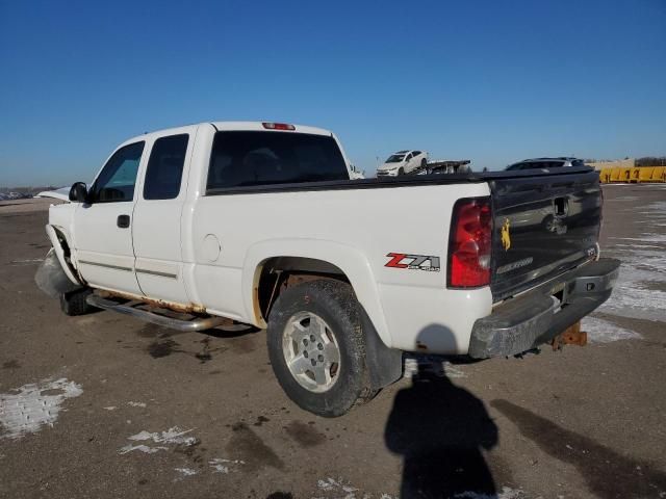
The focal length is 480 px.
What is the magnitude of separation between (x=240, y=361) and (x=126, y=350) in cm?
127

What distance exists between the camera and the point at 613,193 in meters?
25.9

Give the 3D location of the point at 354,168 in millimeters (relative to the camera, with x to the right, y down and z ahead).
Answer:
(253, -958, 5738)

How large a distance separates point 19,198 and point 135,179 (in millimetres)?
81488

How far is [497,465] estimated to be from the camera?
271 centimetres

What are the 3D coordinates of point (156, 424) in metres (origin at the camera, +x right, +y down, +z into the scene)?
(-1.21, 1.20, 3.30)

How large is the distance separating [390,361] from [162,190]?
256 cm

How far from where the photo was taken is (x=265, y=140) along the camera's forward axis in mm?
4535

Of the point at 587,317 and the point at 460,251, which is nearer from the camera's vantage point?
the point at 460,251

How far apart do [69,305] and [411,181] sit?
198 inches

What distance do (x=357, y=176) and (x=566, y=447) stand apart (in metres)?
3.93

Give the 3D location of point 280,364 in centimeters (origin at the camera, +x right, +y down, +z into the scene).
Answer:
(-37, 82, 345)

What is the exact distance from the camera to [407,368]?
4.04 meters

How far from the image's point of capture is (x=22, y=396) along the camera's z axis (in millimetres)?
3783

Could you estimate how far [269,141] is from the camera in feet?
15.0

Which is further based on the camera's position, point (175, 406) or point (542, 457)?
point (175, 406)

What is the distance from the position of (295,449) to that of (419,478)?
30.4 inches

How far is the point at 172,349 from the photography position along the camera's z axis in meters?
4.77

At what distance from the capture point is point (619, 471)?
103 inches

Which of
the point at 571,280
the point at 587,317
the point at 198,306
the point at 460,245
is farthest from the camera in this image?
the point at 587,317

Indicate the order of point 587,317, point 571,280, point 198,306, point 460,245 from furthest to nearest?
point 587,317 → point 198,306 → point 571,280 → point 460,245

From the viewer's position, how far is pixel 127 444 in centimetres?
305
